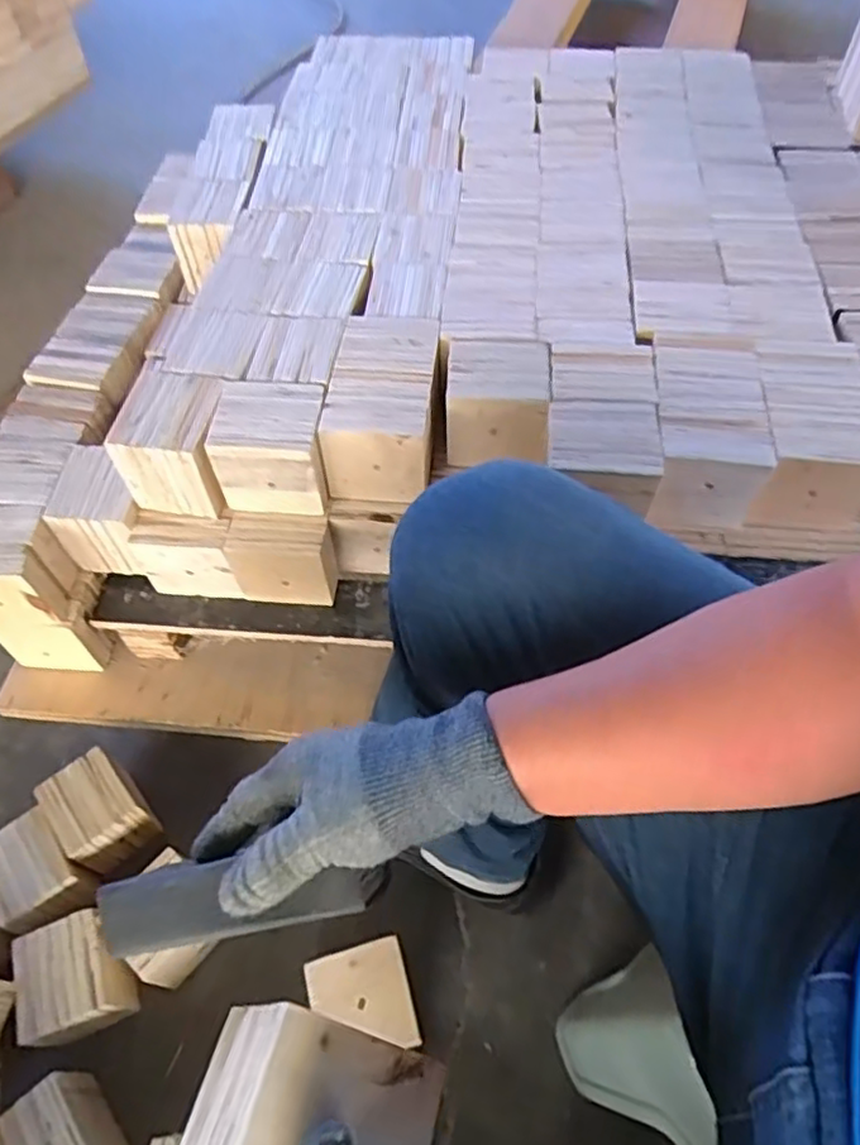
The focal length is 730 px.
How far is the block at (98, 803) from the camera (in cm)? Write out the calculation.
Endpoints: (63, 767), (127, 860)
True size ≈ 12.8 cm
Apparent size = √((127 − 63)² + (860 − 767)²) = 113 px
Depth = focal length × true size ÷ apparent size = 730 × 12.8 ÷ 113 = 82.7 cm
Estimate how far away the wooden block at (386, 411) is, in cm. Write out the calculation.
Endpoints: (382, 317), (370, 505)
True size ≈ 18.0 cm
Apparent size = √((382 − 370)² + (505 − 317)²) = 188 px
Depth = focal length × true size ÷ apparent size = 730 × 18.0 ÷ 188 = 69.9 cm
